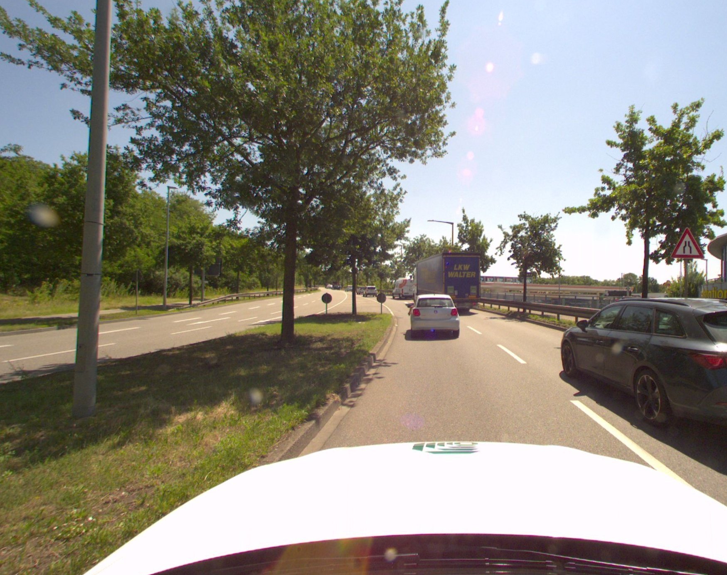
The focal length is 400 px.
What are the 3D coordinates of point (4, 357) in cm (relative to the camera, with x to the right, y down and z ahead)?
(-878, 173, 1211)

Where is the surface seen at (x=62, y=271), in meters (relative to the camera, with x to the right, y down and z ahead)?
(-23.59, -1.26, 38.01)

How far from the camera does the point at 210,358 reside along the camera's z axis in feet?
30.7

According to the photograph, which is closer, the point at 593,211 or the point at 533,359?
the point at 533,359

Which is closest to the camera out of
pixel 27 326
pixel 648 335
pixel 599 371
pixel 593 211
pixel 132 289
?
pixel 648 335

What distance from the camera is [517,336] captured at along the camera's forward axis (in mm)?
12711

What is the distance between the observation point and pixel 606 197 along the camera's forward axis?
1117 centimetres

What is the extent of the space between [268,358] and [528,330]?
9974mm

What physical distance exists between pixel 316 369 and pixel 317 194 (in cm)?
474

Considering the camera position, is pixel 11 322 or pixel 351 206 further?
pixel 11 322

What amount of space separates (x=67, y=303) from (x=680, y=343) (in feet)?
117

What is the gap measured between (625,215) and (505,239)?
14.2m

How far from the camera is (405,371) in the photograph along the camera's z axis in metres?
7.77

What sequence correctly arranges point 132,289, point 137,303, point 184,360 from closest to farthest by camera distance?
1. point 184,360
2. point 137,303
3. point 132,289

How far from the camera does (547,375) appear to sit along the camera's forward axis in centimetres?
692

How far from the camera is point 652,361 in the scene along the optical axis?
3999mm

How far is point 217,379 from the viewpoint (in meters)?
7.19

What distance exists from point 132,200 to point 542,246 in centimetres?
2420

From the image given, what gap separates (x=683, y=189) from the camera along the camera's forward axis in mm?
9773

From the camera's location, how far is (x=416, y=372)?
7683 millimetres

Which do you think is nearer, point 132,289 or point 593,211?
point 593,211

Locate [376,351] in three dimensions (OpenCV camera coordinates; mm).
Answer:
(401, 1518, 9750)

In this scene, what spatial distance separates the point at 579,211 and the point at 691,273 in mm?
33671
